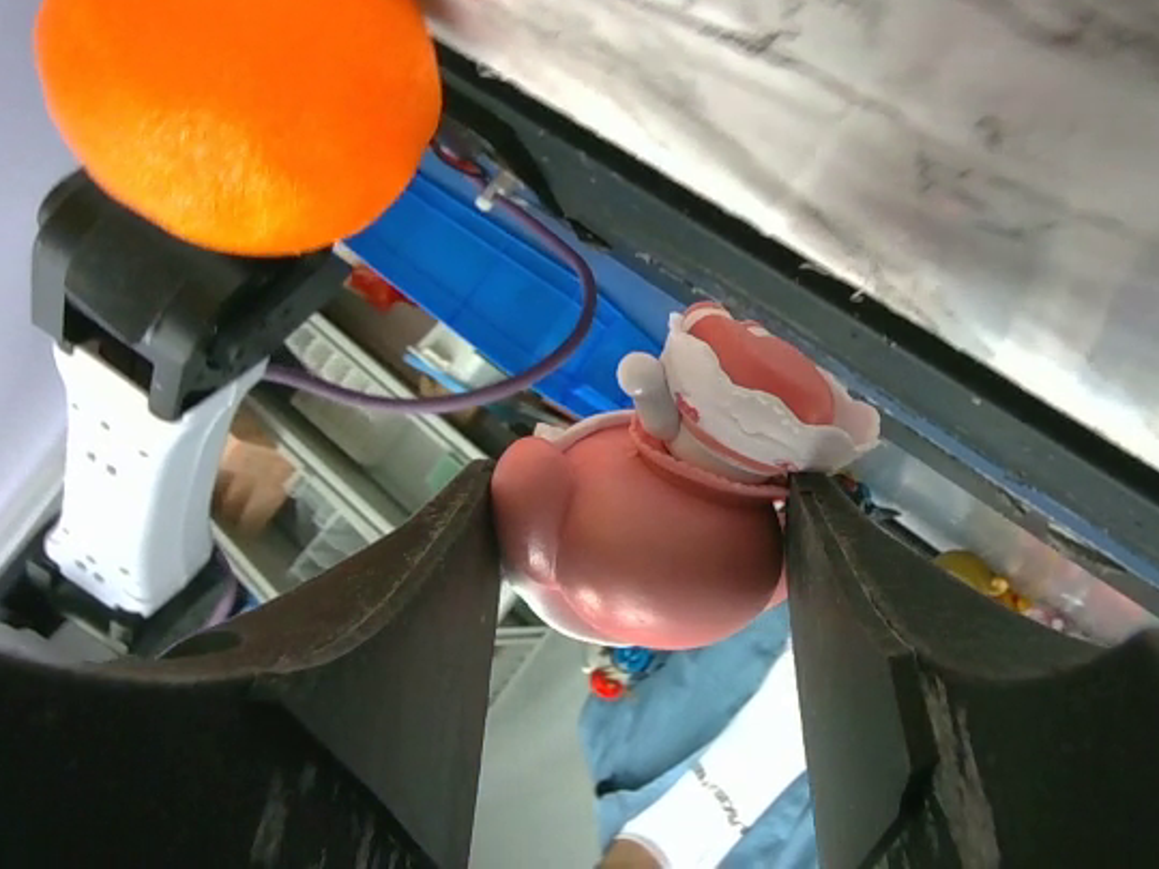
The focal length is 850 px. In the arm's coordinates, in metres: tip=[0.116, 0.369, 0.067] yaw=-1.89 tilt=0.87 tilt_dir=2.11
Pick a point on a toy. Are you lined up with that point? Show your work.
Toy: pixel (732, 402)
Going straight down, the gripper lands at: (834, 226)
Offset right in the picture: about 0.004 m
Offset up in the picture: about 0.020 m (measured in the arm's xy plane; from this camera angle, the point appears below the landing spot)
Picture right, in the arm's axes = (cos(yaw), sin(yaw)) = (cos(-1.89), sin(-1.89)) = (-0.314, -0.949)
Picture up, in the arm's axes = (-sin(yaw), cos(yaw)) = (0.949, -0.314)
Move = offset right * picture right + offset up * picture up = 0.004 * (-0.314, -0.949) + 0.020 * (0.949, -0.314) = (0.018, -0.010) m
Goal = tip + move = (0.116, 0.369) + (0.018, -0.010) = (0.134, 0.359) m
Length of the move = sqrt(0.018^2 + (-0.010)^2) = 0.021 m
Lined up (within 0.02 m)? 0.021 >= 0.02, so no
